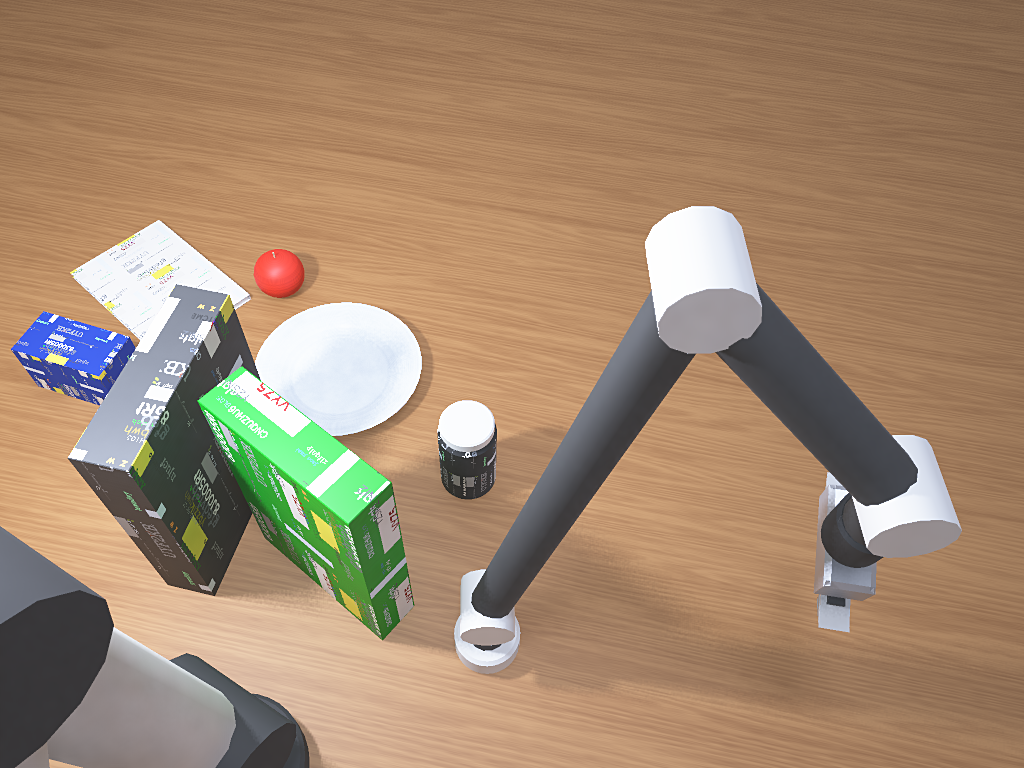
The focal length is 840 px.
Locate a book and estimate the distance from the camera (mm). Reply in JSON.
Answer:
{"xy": [150, 276], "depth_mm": 1232}

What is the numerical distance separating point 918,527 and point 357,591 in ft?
1.792

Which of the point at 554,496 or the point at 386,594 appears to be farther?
the point at 386,594

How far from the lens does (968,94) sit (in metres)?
1.563

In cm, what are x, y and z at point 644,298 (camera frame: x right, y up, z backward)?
(19.7, 12.7, -124.7)

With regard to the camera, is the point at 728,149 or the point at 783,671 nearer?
the point at 783,671

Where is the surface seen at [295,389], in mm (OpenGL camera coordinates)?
(-291, -7, -1130)

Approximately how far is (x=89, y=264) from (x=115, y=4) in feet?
2.378

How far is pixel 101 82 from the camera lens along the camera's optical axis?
1.513 m

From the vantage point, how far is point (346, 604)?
3.084ft

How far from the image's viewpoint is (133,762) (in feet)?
1.887

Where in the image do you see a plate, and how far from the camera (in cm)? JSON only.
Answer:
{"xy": [342, 365], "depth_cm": 115.6}

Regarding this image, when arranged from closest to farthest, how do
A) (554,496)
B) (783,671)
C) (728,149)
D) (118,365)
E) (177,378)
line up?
(554,496), (177,378), (783,671), (118,365), (728,149)

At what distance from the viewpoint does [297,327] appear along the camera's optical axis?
117.5 centimetres

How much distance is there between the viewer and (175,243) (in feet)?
4.173

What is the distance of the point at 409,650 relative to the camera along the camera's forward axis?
93.5 cm

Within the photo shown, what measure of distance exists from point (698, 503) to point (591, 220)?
0.513 meters

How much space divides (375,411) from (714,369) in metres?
0.471

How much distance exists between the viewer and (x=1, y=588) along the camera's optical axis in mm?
381
